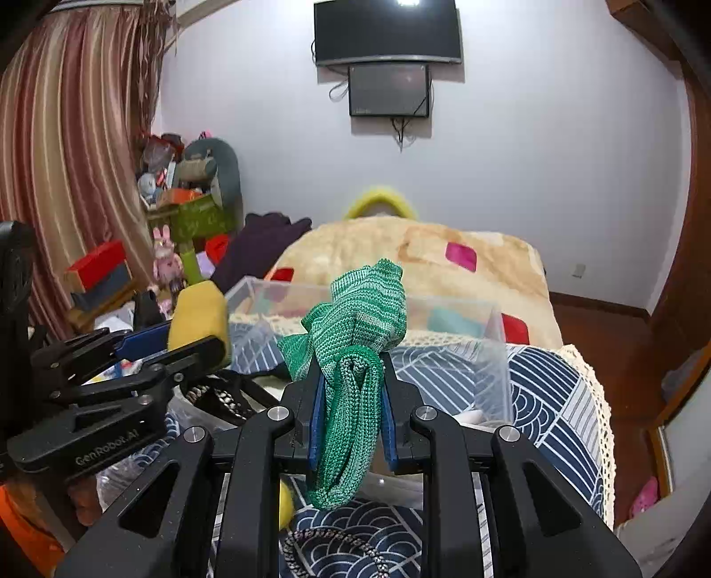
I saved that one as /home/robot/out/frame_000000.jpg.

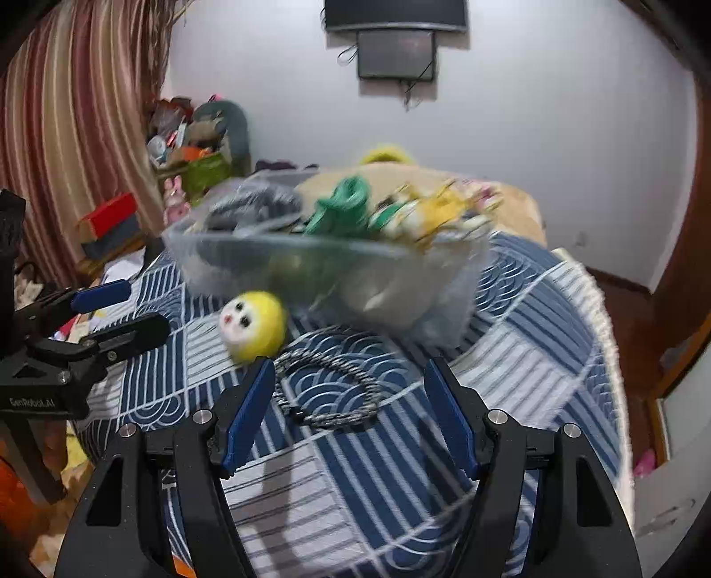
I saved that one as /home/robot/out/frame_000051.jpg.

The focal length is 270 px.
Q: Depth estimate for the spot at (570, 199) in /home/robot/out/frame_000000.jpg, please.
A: 106 centimetres
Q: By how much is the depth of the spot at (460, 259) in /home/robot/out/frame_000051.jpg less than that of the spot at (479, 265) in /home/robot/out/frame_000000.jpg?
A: 50 centimetres
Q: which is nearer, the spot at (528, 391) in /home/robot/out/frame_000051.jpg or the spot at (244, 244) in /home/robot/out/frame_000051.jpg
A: the spot at (528, 391) in /home/robot/out/frame_000051.jpg
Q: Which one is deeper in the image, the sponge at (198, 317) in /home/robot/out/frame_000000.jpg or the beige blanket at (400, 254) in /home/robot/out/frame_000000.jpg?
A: the beige blanket
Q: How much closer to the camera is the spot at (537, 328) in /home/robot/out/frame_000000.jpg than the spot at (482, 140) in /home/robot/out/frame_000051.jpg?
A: 67 centimetres
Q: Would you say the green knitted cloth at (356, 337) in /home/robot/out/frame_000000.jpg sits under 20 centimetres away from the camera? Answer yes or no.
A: yes
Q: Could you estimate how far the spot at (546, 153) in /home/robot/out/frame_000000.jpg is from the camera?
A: 99 centimetres
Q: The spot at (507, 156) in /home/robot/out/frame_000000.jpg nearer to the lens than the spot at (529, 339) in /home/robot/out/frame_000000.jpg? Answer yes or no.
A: no
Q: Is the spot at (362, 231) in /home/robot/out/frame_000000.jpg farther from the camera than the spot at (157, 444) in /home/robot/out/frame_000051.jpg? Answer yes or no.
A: yes
